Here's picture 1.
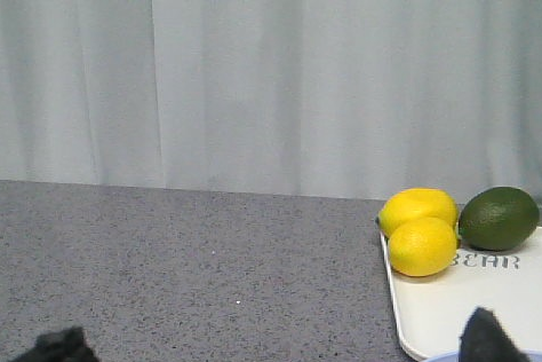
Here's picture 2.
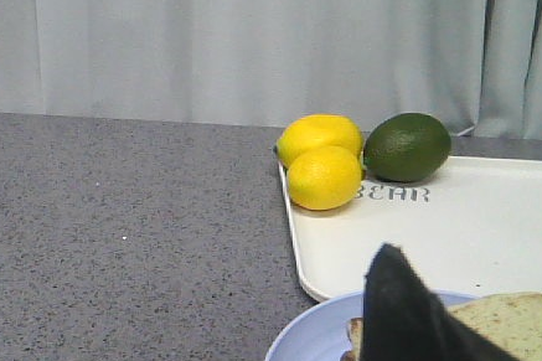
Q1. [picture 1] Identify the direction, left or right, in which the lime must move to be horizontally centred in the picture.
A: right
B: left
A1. B

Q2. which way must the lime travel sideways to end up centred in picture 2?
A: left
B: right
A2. A

